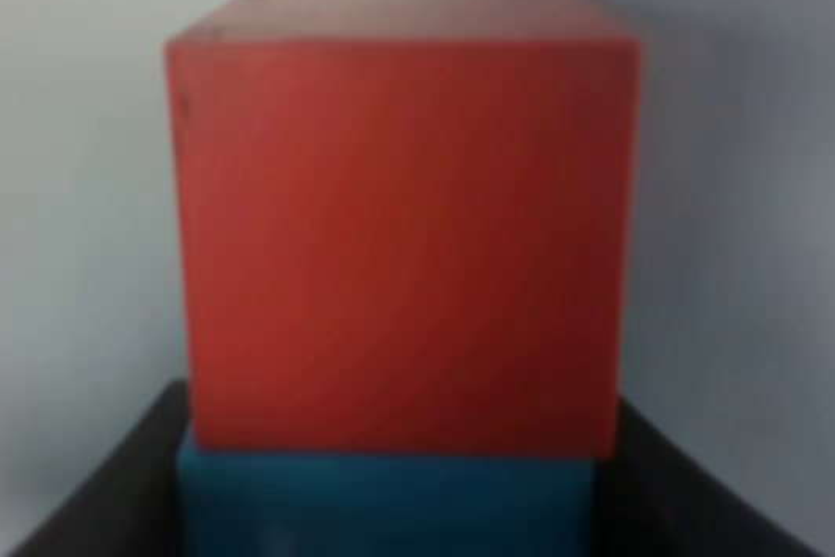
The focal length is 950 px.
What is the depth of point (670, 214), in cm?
13.3
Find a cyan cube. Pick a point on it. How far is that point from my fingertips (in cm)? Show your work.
Where the fingertips would meet: at (362, 419), depth ≈ 12.0 cm
Cyan cube: at (386, 504), depth ≈ 10.8 cm
Ahead = object depth - fingertip depth = 10.8 - 12.0 = -1.2 cm
Right of the fingertips ≈ 0.3 cm
Down from the fingertips ≈ 0.7 cm
Straight-line distance = √(ahead² + right² + down²) = √((-1.2)² + 0.3² + 0.7²) = 1.4 cm
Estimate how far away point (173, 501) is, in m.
0.112
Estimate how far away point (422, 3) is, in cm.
11.3
